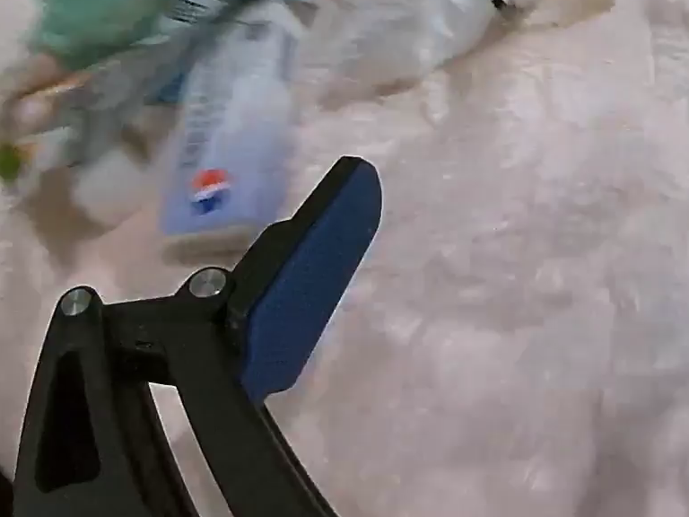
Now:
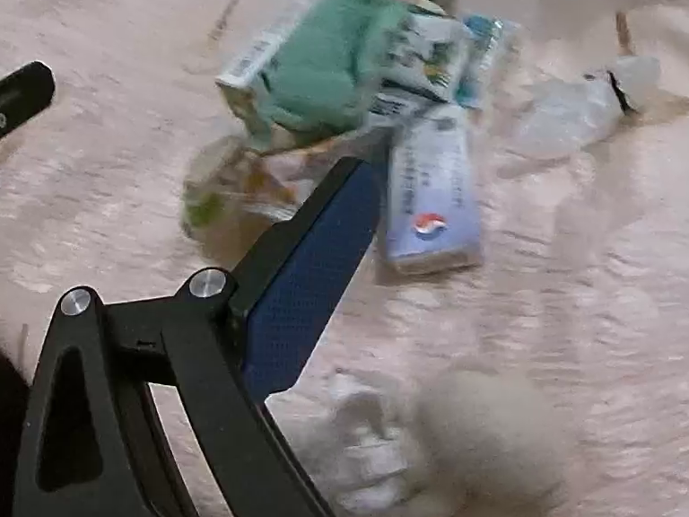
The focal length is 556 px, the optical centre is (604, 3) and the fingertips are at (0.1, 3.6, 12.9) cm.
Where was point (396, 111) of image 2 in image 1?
[195, 15]
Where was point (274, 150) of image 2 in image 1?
[35, 86]
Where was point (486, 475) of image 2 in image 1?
out of view
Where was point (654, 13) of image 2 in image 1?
out of view
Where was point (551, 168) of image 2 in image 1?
[391, 96]
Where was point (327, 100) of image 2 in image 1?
[86, 13]
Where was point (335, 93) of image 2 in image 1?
[94, 2]
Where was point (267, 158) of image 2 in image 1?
[30, 97]
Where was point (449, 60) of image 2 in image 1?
out of view
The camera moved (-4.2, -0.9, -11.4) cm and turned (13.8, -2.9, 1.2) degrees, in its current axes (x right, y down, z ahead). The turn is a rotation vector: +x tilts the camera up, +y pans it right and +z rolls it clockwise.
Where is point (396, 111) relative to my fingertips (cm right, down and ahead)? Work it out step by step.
Same point in image 1: (195, 15)
Lens distortion: too large to triangulate
Depth ≈ 30.4 cm
Right of the camera ≈ -12.1 cm
Down from the camera ≈ 6.3 cm
From the fingertips = (right, down, depth) − fingertips = (-12.1, 6.3, 30.4) − (0.1, 3.6, 12.9) = (-12.2, 2.7, 17.5) cm
Would the fingertips close on that exact spot? no
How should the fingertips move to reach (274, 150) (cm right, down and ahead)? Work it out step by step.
Same point in image 1: (35, 86)
Lens distortion: too large to triangulate
Depth ≈ 23.5 cm
Right of the camera ≈ -16.5 cm
Down from the camera ≈ 7.3 cm
From the fingertips = (right, down, depth) − fingertips = (-16.5, 7.3, 23.5) − (0.1, 3.6, 12.9) = (-16.6, 3.7, 10.6) cm
Would the fingertips close on that exact spot? no
